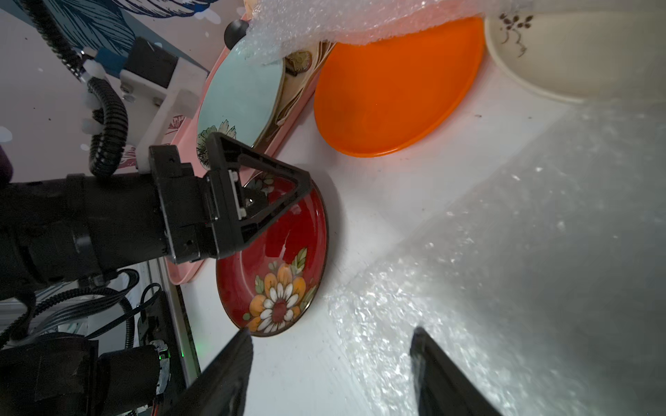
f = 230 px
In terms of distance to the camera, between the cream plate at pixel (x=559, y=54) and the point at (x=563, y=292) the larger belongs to the cream plate at pixel (x=559, y=54).
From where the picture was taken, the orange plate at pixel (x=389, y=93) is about 21.1 centimeters away.
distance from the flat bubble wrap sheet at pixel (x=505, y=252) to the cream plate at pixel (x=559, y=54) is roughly 12.1 centimeters
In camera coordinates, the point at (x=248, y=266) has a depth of 25.3 centimeters.
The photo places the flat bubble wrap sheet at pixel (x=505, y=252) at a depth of 14.4 centimeters.
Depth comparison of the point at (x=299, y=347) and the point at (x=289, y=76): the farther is the point at (x=289, y=76).
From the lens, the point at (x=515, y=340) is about 13.2 centimeters away.
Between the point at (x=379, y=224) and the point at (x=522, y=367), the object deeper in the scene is the point at (x=379, y=224).
